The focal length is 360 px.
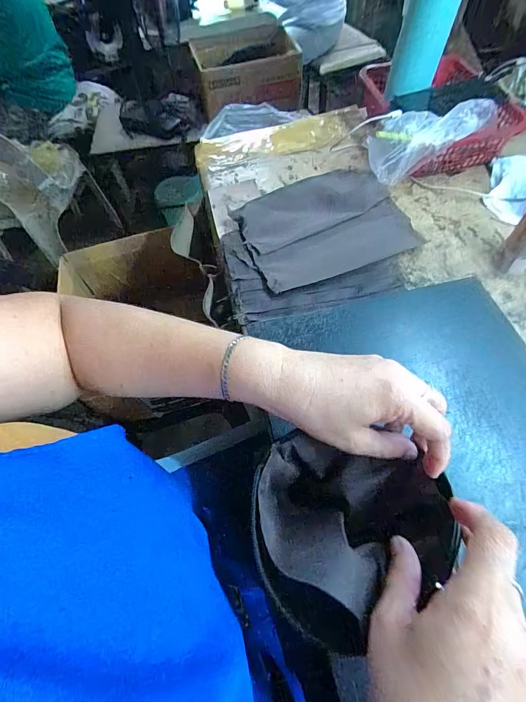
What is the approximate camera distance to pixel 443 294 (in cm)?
45.5

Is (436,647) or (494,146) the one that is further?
(494,146)

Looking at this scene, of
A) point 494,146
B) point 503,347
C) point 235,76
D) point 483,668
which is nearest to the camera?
point 483,668

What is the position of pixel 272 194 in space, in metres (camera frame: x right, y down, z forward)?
(0.016, -0.249, 0.568)

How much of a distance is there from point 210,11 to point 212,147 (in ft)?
5.57

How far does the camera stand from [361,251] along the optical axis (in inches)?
20.03

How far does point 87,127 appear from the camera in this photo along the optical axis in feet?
5.55

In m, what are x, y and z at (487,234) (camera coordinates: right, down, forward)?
(0.333, -0.173, 0.527)

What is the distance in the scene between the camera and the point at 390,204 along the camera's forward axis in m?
0.55

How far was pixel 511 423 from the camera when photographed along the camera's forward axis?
0.36 m

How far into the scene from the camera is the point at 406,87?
654mm

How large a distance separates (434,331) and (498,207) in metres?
0.29

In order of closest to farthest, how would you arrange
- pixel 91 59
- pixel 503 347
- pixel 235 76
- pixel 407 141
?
pixel 503 347, pixel 407 141, pixel 235 76, pixel 91 59

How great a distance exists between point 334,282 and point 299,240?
0.09 meters

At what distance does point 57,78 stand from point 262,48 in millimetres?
1054

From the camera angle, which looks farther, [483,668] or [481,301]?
[481,301]

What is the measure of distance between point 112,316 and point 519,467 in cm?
39.1

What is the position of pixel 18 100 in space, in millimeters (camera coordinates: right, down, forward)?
(-1138, -1163, 1655)

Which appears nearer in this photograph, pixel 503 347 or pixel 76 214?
pixel 503 347

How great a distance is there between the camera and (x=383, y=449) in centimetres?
25.3

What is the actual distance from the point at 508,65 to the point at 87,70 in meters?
2.44

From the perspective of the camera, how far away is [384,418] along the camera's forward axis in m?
0.23

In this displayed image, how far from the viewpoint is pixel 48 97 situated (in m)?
1.71
